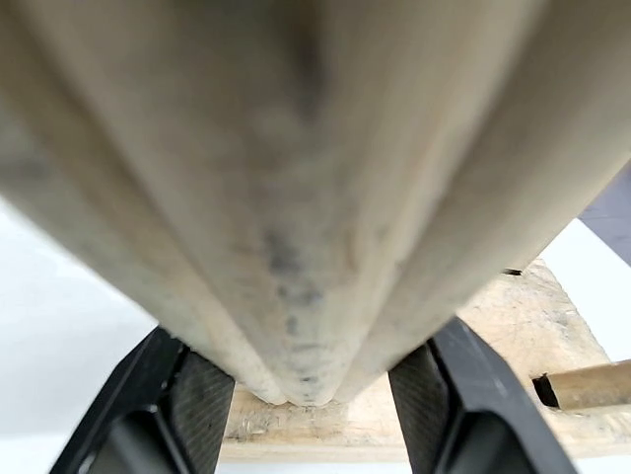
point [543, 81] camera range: 2.9 cm
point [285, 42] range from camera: 2.7 cm
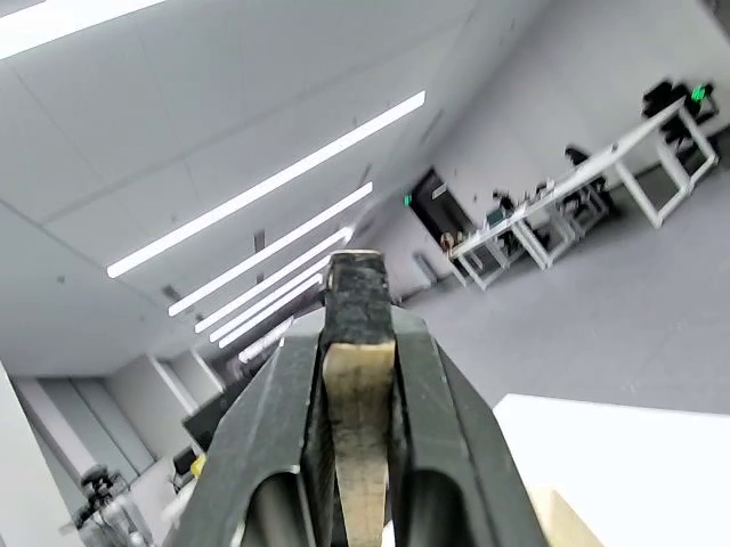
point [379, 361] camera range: 6.7 cm
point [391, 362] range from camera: 6.8 cm
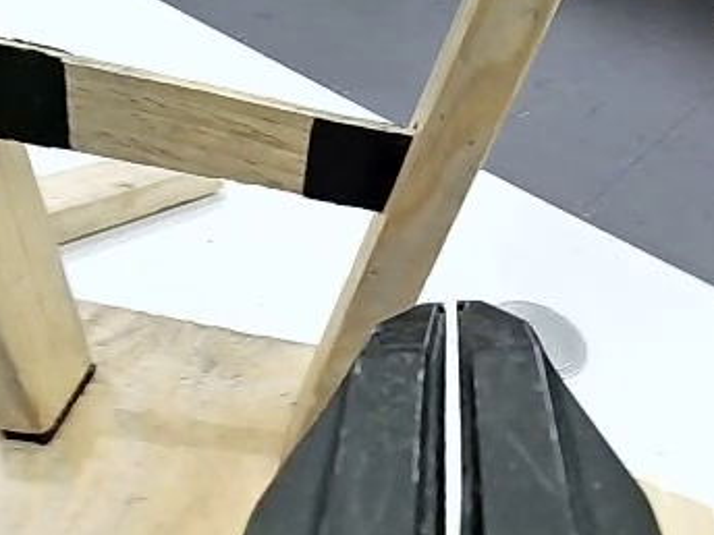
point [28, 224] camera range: 20.7 cm
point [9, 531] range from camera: 20.2 cm
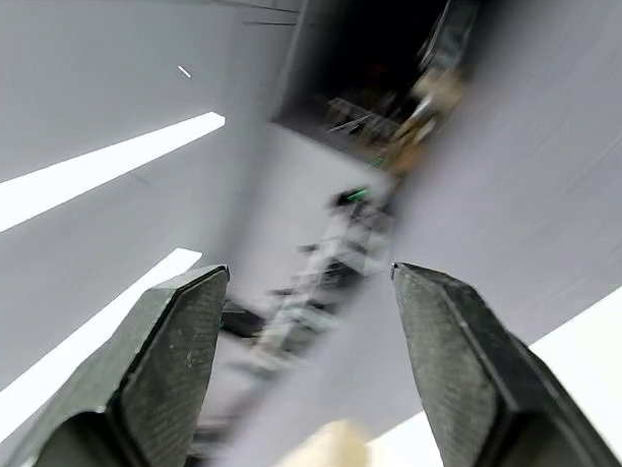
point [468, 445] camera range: 5.9 cm
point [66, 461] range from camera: 4.9 cm
